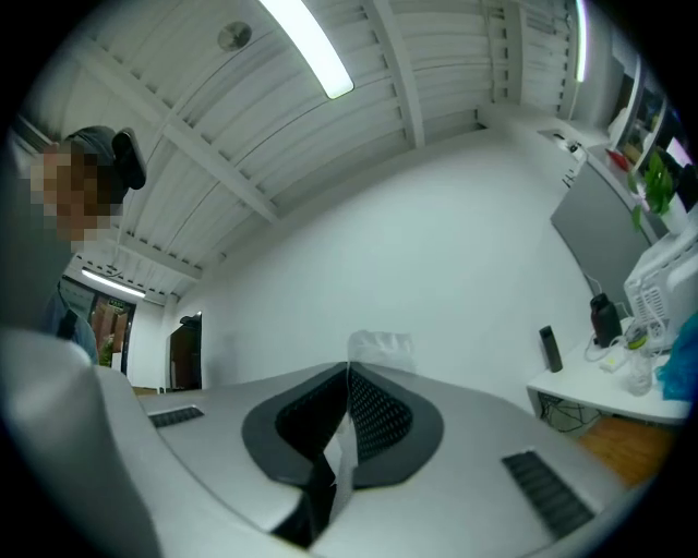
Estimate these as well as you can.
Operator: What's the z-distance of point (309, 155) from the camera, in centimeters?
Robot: About 129.9 cm.
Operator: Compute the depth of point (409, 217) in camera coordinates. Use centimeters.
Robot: Roughly 105.4 cm from the viewpoint.
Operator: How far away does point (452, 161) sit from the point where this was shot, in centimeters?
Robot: Around 106.1 cm.
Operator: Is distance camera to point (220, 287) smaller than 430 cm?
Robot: yes
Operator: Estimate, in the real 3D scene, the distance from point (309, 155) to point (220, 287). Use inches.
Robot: I get 72.7 in.
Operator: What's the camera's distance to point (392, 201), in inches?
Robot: Looks like 45.8 in.
